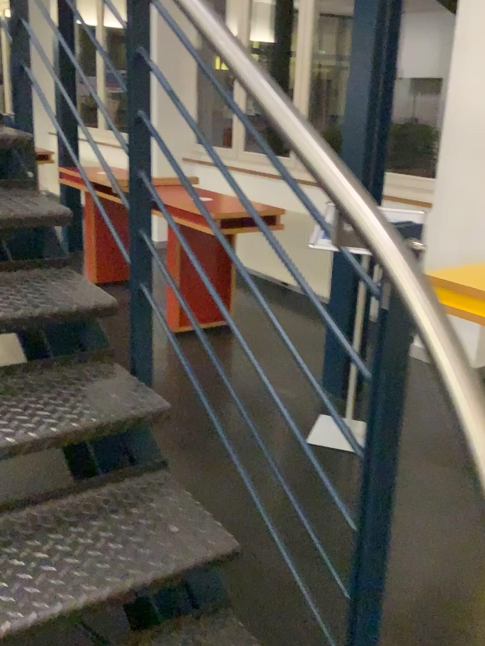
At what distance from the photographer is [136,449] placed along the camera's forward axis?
1650mm

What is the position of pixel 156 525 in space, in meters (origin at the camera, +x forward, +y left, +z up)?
(1.42, 0.17, -0.41)

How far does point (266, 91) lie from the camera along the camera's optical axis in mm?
1059

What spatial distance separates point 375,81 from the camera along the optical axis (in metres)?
3.31

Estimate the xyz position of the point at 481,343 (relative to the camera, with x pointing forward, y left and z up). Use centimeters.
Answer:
(427, -145, -12)

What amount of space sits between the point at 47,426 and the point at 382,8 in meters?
2.64

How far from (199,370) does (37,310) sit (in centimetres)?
239

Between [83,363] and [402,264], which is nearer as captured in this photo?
[402,264]

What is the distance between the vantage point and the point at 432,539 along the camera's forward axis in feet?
8.31

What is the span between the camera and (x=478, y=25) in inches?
146

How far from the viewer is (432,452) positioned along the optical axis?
312 cm

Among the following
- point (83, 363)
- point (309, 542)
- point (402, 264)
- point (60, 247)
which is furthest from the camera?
point (309, 542)

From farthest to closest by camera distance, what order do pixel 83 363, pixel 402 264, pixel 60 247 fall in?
pixel 60 247, pixel 83 363, pixel 402 264

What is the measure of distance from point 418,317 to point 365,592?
20.5 inches

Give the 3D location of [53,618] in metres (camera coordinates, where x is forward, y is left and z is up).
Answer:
(1.54, 0.41, -0.65)

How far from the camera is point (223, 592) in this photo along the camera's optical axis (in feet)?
4.93

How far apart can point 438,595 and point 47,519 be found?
1400mm

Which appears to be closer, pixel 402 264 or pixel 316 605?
pixel 402 264

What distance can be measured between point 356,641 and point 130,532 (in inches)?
18.8

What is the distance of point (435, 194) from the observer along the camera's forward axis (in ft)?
13.9

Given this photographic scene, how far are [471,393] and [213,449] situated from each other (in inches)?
96.4

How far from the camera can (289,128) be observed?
1.03 metres
